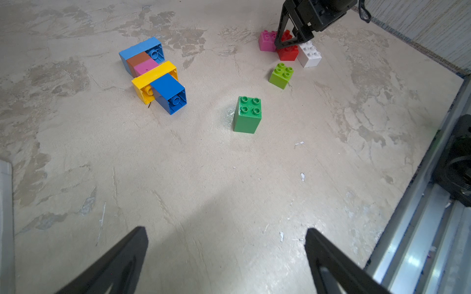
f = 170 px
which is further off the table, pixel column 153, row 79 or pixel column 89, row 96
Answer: pixel column 153, row 79
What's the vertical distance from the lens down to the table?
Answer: 205 mm
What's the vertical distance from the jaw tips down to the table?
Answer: 98 mm
